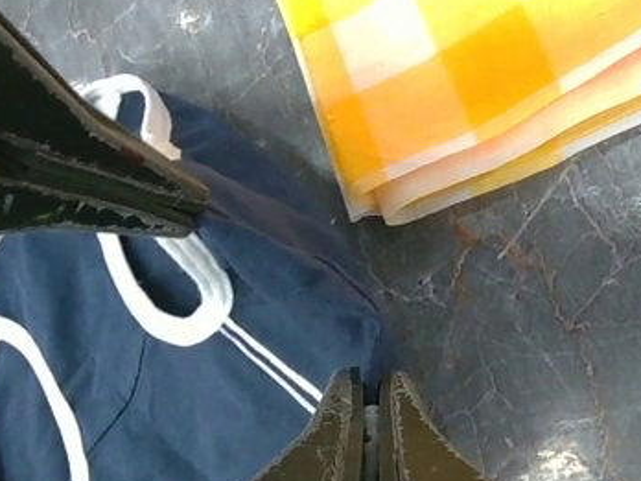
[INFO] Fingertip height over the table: 64 mm.
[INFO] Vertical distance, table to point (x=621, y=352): 0 mm.
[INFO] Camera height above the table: 193 mm.
